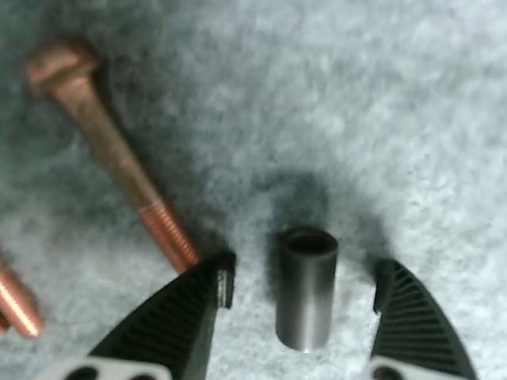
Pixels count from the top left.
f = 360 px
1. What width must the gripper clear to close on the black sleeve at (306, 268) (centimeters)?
1.9
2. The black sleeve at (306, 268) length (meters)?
0.043
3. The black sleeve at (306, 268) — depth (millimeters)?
109
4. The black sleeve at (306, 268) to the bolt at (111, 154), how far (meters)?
0.067
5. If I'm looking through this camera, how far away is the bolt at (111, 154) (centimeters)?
10.3
